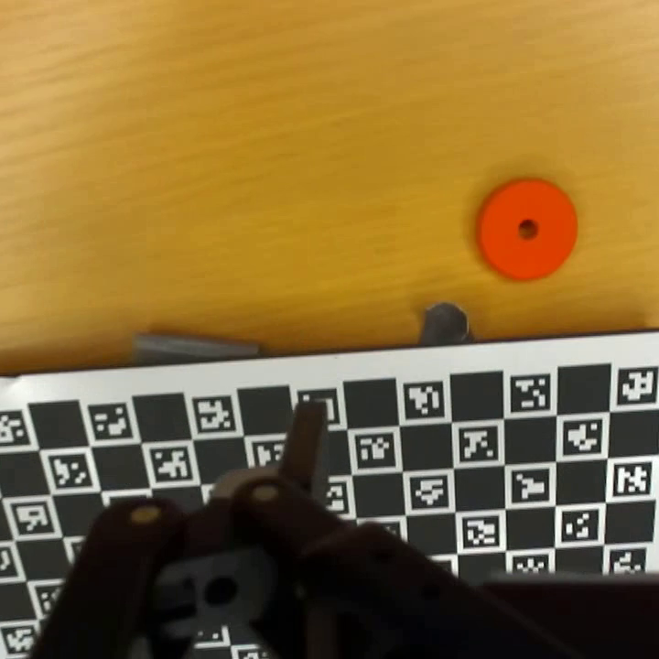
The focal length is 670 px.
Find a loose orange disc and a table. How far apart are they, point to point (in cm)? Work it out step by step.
Loose orange disc: at (527, 230), depth ≈ 25.2 cm
Table: at (207, 184), depth ≈ 25.3 cm
Offset in the image plane ≈ 12.2 cm
Depth offset = 25.3 - 25.2 = 0.1 cm
Distance = √(offset in the image plane² + depth offset²) = √(12.2² + 0.1²) = 12.2 cm
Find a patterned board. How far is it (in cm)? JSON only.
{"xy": [426, 448], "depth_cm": 26.1}
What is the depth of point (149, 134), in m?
0.25
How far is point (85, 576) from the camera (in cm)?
9.3
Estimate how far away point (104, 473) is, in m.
0.26
